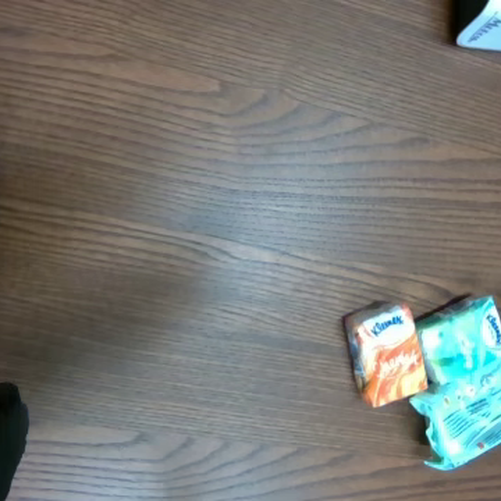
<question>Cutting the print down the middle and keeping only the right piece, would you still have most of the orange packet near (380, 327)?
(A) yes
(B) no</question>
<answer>A</answer>
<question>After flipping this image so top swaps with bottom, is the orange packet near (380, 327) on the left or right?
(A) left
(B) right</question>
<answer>B</answer>
